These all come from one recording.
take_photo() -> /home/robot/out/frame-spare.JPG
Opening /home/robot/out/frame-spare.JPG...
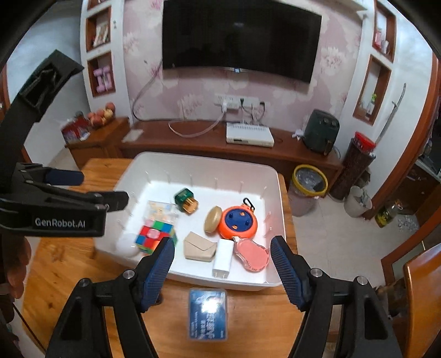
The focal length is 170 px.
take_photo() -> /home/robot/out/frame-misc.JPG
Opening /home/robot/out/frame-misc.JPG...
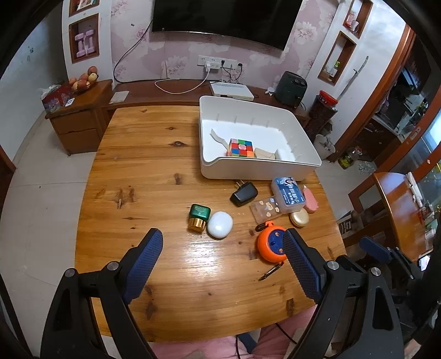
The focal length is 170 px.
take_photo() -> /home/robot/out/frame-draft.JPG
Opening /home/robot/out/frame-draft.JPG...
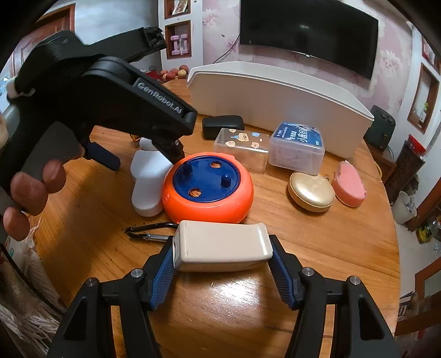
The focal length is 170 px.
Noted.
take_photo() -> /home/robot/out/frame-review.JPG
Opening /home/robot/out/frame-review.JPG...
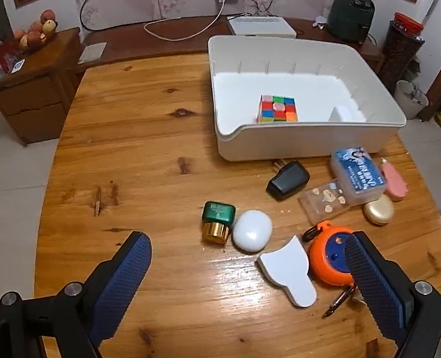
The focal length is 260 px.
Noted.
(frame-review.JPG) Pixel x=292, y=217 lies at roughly 13.2 inches from the camera.
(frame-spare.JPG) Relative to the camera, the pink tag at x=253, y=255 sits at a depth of 10.8 inches.
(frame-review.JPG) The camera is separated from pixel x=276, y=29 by 43.7 inches.
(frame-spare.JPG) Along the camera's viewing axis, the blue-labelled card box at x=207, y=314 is 7.8 inches out.
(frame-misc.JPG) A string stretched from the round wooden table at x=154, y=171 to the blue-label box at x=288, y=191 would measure 12.1 inches.
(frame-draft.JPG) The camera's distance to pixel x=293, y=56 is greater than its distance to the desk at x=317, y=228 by 29.6 inches.
